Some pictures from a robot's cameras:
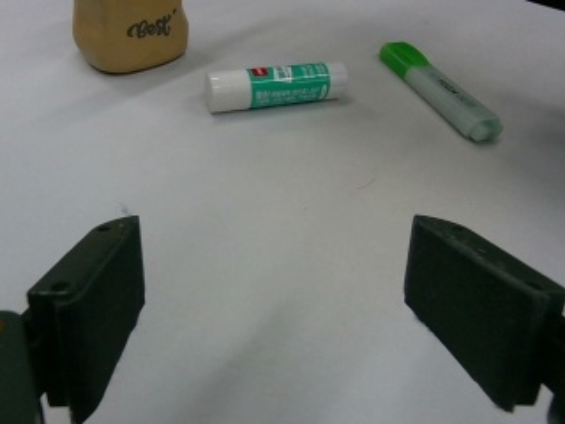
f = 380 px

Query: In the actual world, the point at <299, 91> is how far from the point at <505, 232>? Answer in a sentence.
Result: The distance of the point at <299, 91> from the point at <505, 232> is about 5.9 inches.
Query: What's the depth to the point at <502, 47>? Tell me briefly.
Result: The point at <502, 47> sits 15.3 inches from the camera.
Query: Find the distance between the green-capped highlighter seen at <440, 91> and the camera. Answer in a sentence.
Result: The distance from the camera to the green-capped highlighter seen at <440, 91> comes out to 11.3 inches.
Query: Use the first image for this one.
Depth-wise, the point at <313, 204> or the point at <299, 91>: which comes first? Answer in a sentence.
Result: Comparing the point at <313, 204> with the point at <299, 91>, the nearer to the camera is the point at <313, 204>.
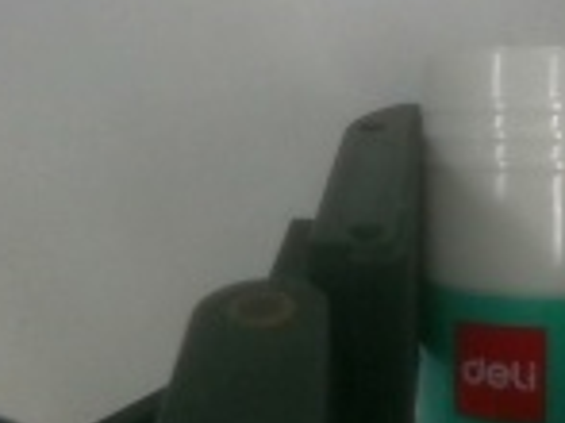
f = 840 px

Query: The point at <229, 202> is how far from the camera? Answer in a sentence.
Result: The camera sees the point at <229, 202> at a depth of 5.1 inches.
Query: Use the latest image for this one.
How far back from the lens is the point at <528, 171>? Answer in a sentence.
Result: Along the camera's viewing axis, the point at <528, 171> is 2.9 inches out.
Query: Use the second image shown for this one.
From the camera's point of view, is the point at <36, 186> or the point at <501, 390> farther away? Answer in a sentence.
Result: Of the point at <501, 390> and the point at <36, 186>, the one farther from the camera is the point at <36, 186>.
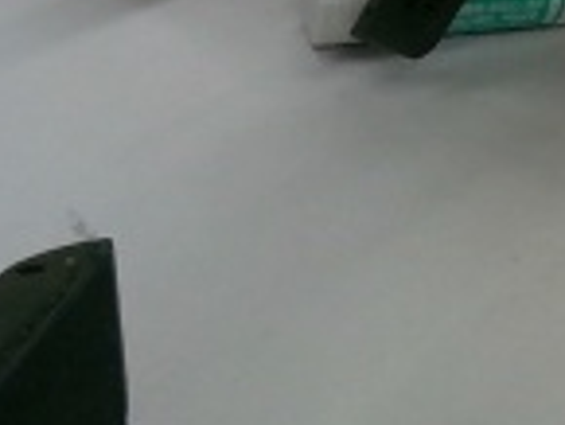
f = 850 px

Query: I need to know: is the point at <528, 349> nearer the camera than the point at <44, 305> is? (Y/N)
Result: N
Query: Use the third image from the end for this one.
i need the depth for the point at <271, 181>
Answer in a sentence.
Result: The point at <271, 181> appears at a camera distance of 8.7 inches.
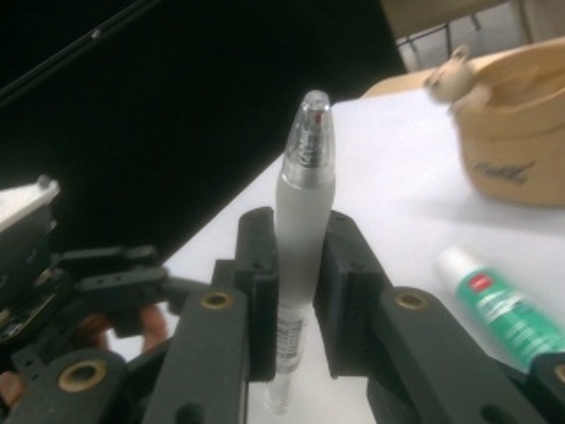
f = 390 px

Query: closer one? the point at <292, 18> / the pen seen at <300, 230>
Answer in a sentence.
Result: Of the point at <292, 18> and the pen seen at <300, 230>, nearest the camera position is the pen seen at <300, 230>.
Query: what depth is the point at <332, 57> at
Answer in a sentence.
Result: The z-distance from the camera to the point at <332, 57> is 54.5 inches.
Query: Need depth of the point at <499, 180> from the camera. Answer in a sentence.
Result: From where the picture was taken, the point at <499, 180> is about 10.0 inches away.
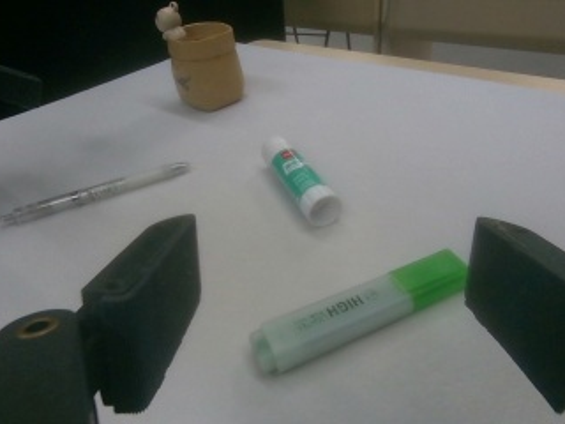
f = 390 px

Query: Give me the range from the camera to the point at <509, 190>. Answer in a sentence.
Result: The range from the camera to the point at <509, 190> is 10.7 inches.
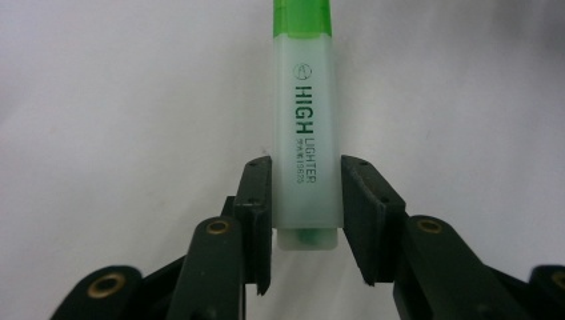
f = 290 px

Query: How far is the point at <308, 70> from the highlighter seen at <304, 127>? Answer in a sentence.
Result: A straight line from the point at <308, 70> to the highlighter seen at <304, 127> would be 0.8 inches long.
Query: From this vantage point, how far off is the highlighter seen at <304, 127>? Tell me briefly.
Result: The depth of the highlighter seen at <304, 127> is 3.5 inches.
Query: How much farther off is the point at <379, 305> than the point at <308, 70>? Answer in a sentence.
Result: From the camera, the point at <379, 305> is more distant than the point at <308, 70> by 1.2 inches.
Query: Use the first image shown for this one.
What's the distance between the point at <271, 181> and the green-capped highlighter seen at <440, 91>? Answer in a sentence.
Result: The real-world distance between the point at <271, 181> and the green-capped highlighter seen at <440, 91> is approximately 6.0 inches.
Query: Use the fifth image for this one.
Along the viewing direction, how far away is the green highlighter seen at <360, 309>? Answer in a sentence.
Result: The distance from the camera to the green highlighter seen at <360, 309> is 7.4 inches.
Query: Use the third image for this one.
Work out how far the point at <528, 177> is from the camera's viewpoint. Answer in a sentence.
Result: Measured from the camera, the point at <528, 177> is 9.1 inches away.
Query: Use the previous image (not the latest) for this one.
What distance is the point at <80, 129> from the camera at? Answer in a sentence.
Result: The point at <80, 129> lies at roughly 17.3 inches from the camera.
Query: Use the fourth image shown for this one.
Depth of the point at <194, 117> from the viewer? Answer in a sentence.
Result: Seen from the camera, the point at <194, 117> lies at a depth of 48.1 inches.
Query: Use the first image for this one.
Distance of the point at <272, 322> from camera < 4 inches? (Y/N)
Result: N
